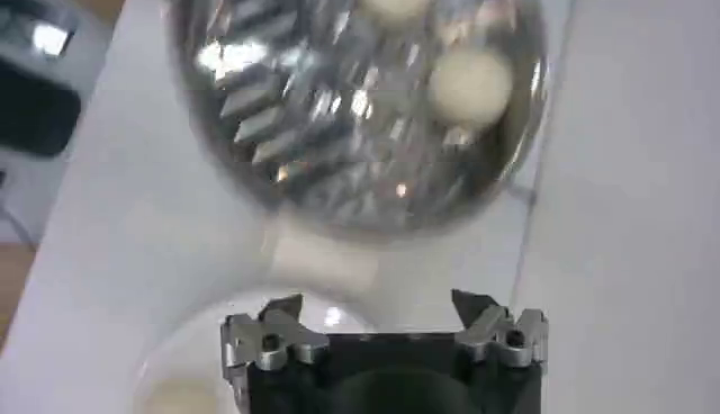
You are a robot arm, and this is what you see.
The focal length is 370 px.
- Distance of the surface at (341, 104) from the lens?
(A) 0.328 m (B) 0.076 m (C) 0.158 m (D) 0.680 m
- (A) 0.328 m
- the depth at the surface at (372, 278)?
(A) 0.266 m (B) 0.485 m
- (B) 0.485 m
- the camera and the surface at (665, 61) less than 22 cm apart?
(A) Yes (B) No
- (B) No
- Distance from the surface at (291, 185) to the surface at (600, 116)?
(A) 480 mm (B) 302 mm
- (A) 480 mm
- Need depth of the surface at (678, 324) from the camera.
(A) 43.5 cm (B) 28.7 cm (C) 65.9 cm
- (A) 43.5 cm
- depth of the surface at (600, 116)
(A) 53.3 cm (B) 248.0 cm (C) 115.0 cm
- (A) 53.3 cm
